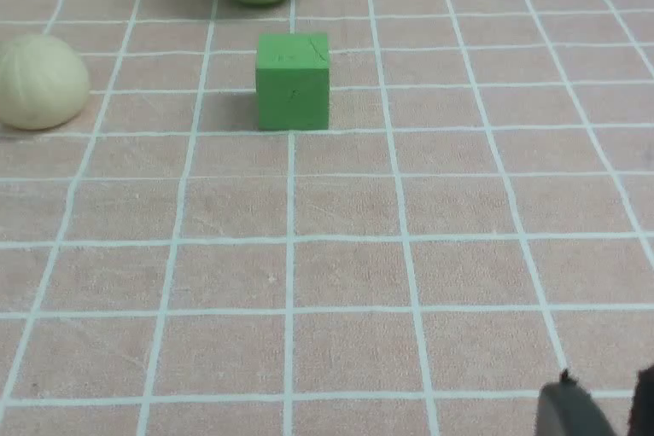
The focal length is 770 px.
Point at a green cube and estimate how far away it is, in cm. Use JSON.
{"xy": [291, 56], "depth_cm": 36.5}
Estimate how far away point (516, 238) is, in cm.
31.9
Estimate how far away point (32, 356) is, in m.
0.278
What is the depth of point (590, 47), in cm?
42.8
